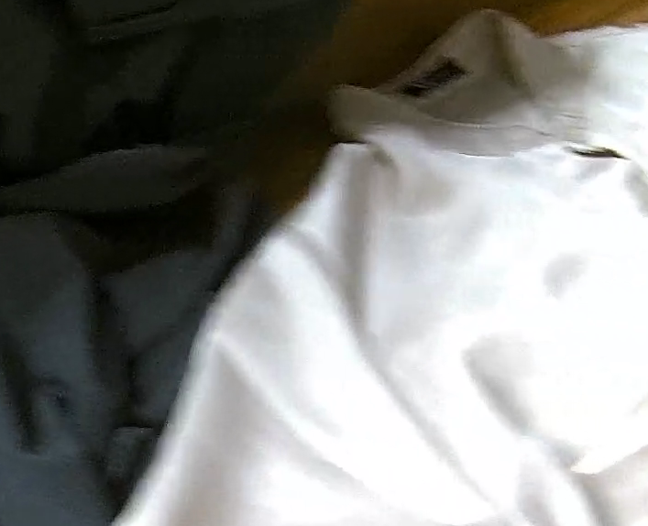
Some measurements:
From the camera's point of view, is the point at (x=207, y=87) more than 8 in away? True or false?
true

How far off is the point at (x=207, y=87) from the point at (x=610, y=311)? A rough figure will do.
9 in

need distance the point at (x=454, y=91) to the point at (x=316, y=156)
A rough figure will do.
5 in

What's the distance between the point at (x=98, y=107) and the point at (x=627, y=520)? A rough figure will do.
11 in

